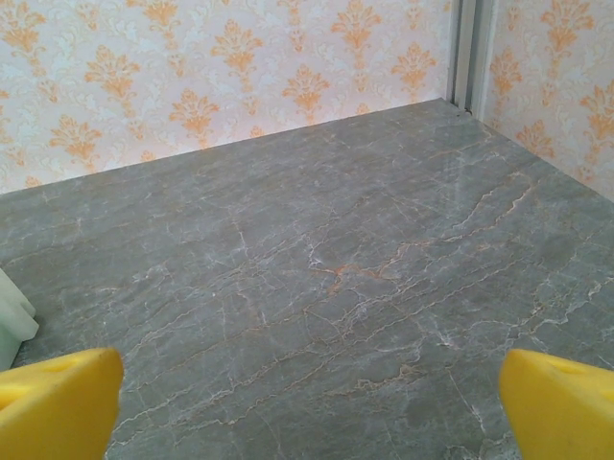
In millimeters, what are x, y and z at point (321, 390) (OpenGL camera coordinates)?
(6, -83, -189)

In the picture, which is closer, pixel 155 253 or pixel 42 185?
pixel 155 253

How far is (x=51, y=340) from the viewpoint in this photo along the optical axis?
0.241 m

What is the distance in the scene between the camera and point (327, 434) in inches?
6.76

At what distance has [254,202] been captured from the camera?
34.1 cm

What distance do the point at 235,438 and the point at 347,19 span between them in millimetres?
437

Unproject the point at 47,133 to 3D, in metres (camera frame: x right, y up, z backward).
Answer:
(-0.309, 0.109, -0.435)

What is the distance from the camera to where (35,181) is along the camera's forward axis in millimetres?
459

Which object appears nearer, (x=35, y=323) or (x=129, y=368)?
(x=129, y=368)

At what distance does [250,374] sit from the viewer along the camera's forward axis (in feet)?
0.662

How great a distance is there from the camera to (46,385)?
2.77 inches

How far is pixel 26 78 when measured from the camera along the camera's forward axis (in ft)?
1.317

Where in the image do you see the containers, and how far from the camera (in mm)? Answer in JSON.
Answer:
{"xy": [14, 316], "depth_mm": 232}

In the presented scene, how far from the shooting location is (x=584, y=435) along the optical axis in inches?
2.63

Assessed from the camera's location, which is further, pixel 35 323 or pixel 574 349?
pixel 35 323

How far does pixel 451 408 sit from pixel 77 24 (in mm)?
477

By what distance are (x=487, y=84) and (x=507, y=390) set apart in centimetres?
46.8

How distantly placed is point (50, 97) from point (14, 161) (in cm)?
9.5
